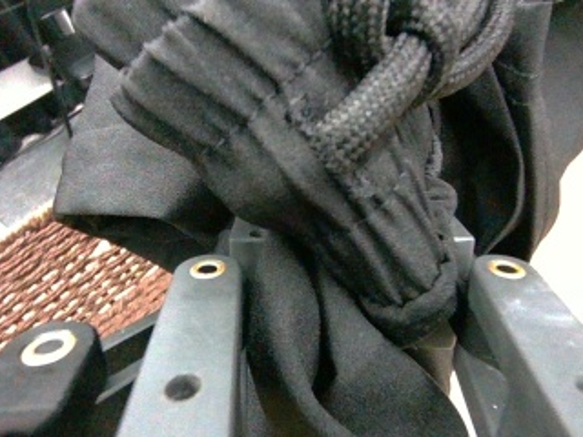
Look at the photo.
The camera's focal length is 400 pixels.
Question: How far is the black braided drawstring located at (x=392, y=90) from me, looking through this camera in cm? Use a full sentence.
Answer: Measured from the camera, the black braided drawstring located at (x=392, y=90) is 6.1 cm away.

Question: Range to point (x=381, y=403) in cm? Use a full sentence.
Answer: The distance from the camera to point (x=381, y=403) comes out to 7.6 cm.

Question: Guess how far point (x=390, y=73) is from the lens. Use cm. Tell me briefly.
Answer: In camera coordinates, point (x=390, y=73) has a depth of 6.1 cm.

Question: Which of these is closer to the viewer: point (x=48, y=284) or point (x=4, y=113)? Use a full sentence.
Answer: Between point (x=48, y=284) and point (x=4, y=113), the one that comes first in depth is point (x=48, y=284).

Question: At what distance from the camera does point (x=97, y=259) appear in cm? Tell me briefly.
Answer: The camera is separated from point (x=97, y=259) by 32.8 cm.

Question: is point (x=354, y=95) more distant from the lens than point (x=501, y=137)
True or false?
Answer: False.

